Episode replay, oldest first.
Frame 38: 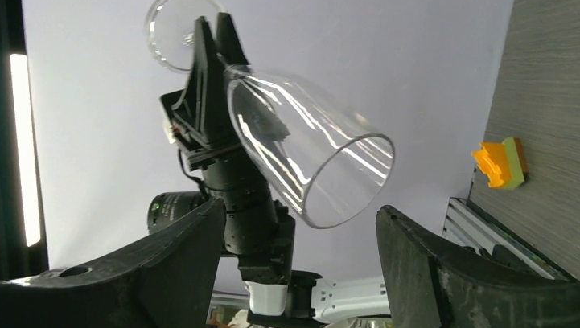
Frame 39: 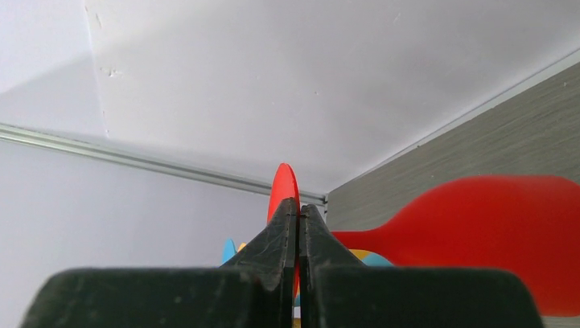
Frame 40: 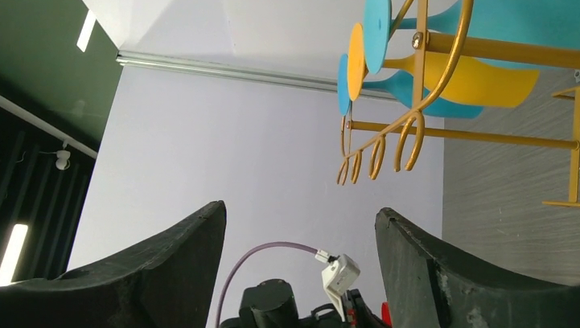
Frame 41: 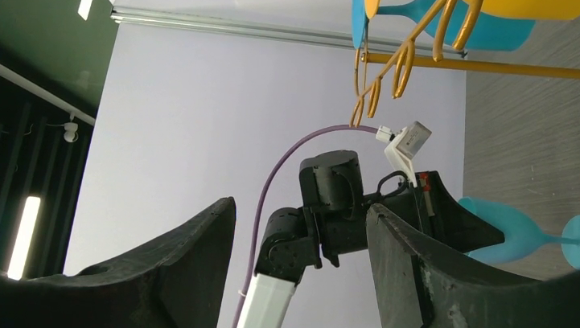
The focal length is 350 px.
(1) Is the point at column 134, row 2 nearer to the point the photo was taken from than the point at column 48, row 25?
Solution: Yes.
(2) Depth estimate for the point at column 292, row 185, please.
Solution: 34.6 inches.
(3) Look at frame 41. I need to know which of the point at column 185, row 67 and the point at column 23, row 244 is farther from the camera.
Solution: The point at column 23, row 244.
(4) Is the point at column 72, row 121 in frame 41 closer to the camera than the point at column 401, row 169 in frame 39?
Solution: No.
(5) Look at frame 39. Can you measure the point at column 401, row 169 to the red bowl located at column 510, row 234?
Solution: 22.1 inches.
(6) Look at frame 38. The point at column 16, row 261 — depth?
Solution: 83.2 inches.
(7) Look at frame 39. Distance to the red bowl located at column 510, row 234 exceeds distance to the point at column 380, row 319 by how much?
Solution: 5.1 inches.
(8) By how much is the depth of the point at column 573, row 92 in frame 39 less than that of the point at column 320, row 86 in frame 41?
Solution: 20.6 inches.
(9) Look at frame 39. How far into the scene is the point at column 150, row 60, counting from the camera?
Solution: 22.0 inches.
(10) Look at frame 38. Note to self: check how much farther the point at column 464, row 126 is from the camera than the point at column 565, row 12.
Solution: 10.3 inches.
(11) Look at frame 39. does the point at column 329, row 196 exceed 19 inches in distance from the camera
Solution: Yes.
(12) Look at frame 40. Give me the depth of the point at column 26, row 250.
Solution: 88.4 inches.
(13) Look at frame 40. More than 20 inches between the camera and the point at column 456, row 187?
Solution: Yes.
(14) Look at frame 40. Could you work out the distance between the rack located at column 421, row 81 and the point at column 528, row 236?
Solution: 19.8 inches.
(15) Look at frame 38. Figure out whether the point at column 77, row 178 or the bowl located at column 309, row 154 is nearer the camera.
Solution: The bowl located at column 309, row 154.
